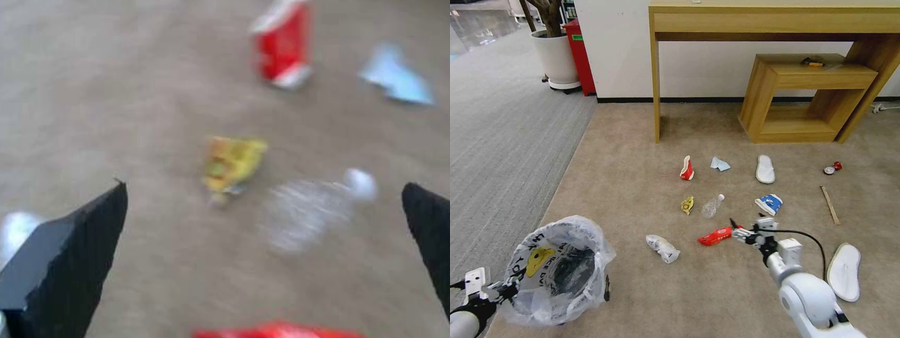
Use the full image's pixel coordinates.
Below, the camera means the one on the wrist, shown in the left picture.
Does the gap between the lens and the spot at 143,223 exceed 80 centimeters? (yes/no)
no
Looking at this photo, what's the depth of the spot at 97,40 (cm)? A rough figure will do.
Estimated at 65 centimeters.
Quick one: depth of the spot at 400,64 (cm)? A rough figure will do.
Maybe 63 centimeters.
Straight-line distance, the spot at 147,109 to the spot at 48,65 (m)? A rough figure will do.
Best guess: 0.20 meters.
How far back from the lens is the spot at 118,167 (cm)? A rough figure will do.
I'd say 49 centimeters.
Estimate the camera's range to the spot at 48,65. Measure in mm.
Roughly 608 millimeters.
